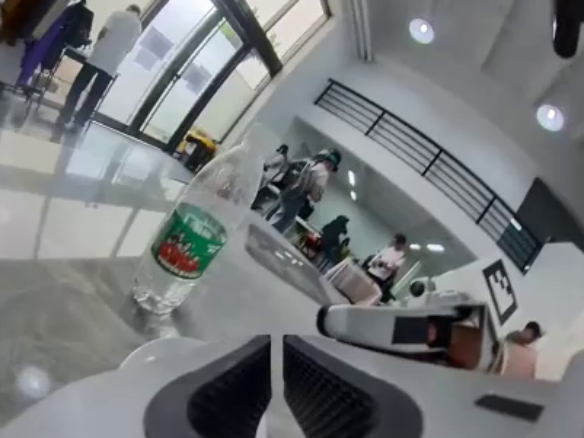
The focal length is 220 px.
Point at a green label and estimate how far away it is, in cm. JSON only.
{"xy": [188, 240], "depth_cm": 19.7}
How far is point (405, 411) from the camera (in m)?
0.04
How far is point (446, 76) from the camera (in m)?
3.27
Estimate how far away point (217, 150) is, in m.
3.67
